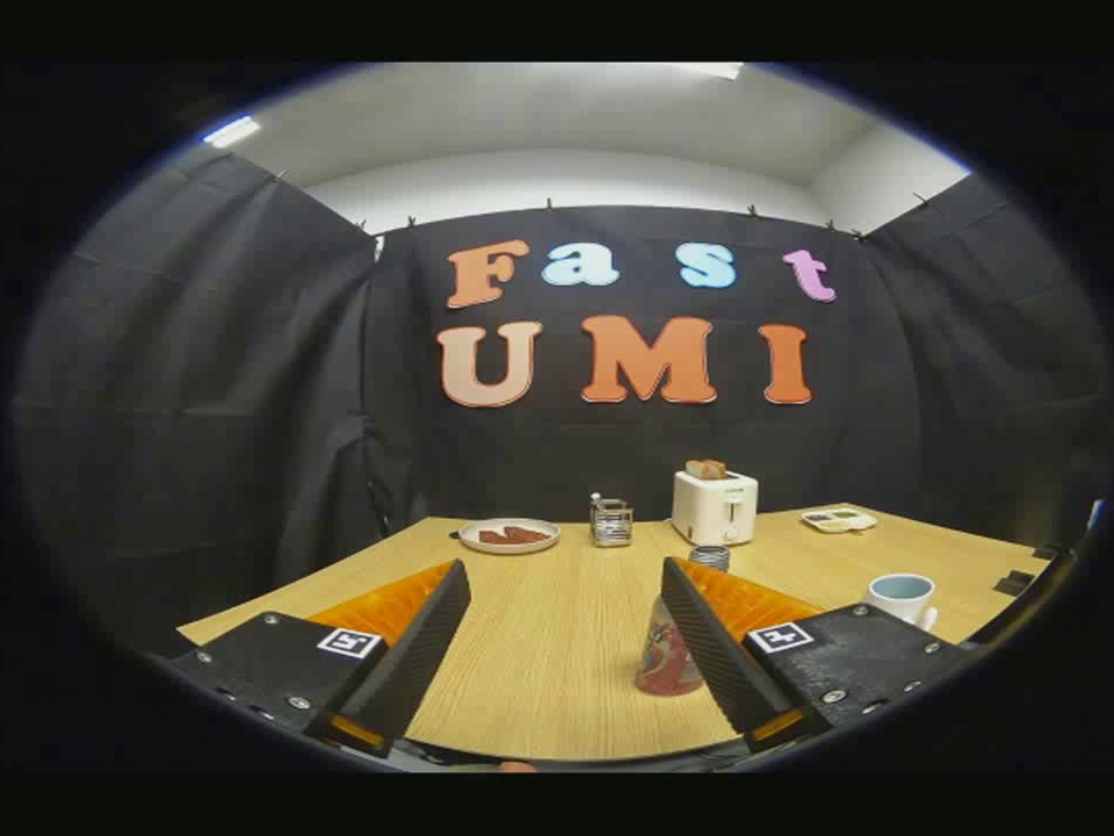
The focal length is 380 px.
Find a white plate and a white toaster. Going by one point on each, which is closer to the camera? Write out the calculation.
White plate: at (498, 524), depth ≈ 83.7 cm
White toaster: at (714, 503), depth ≈ 63.3 cm
Comparison: 63.3 < 83.7
Closer: white toaster
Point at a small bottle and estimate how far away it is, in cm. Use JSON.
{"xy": [667, 677], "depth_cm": 22.8}
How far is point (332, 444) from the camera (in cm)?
87.2
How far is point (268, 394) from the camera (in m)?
0.701
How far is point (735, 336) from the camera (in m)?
0.867
